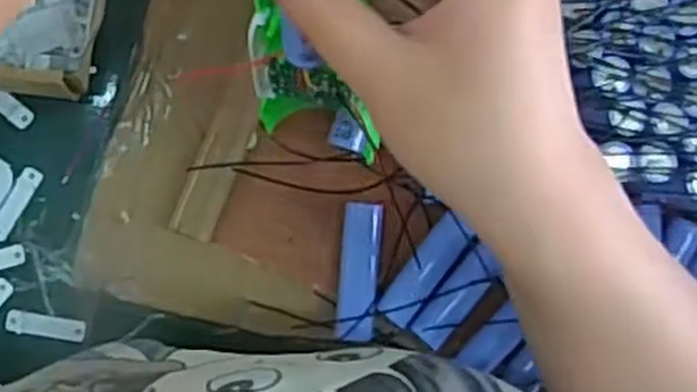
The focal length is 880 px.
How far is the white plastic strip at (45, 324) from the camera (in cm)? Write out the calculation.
Endpoints: (5, 320), (85, 332)
True size ~ 3.9 cm
Apparent size = sqrt((85 - 5)**2 + (332 - 320)**2) = 81 px
Distance = focal length * true size / apparent size = 880 * 3.9 / 81 = 42.4 cm
